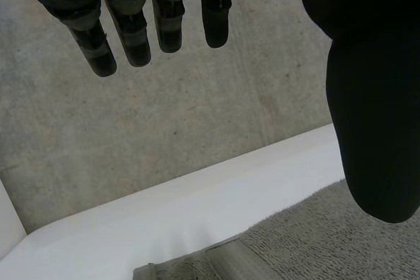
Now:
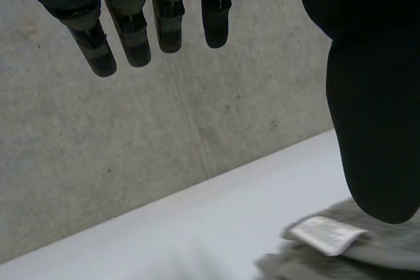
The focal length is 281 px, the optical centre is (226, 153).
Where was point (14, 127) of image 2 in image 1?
[96, 89]
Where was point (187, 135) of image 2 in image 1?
[248, 102]
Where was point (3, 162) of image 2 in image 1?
[87, 120]
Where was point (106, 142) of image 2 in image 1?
[174, 106]
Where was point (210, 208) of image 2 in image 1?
[274, 169]
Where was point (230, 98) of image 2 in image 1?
[291, 67]
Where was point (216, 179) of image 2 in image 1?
[274, 146]
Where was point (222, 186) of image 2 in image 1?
[282, 152]
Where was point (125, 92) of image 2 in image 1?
[192, 58]
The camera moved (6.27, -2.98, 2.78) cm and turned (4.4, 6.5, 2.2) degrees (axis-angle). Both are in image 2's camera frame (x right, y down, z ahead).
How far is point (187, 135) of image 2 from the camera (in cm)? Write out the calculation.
In image 1: (248, 102)
Lens distortion: small
Corrected for the turn = (248, 102) rotated by (-4.4, -6.5, -2.2) degrees = (214, 124)
Parallax in x = 214 - 187 = 27 px
Pixels from centre = 214 - 226 = -12 px
Depth = (focal length × move right - pixels from centre × move ahead) / parallax = (281 × 6.27 - (-12) × 2.78) / 27 = (1761.87 - (-33.36)) / 27 = 1795.23 / 27 = 66.5 cm
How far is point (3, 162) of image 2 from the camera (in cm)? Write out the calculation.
In image 1: (87, 120)
Lens distortion: small
Corrected for the turn = (87, 120) rotated by (-4.4, -6.5, -2.2) degrees = (45, 147)
Parallax in x = 45 - 3 = 42 px
Pixels from centre = 45 - 226 = -181 px
Depth = (focal length × move right - pixels from centre × move ahead) / parallax = (281 × 6.27 - (-181) × 2.78) / 42 = (1761.87 - (-503.18)) / 42 = 2265.05 / 42 = 53.9 cm
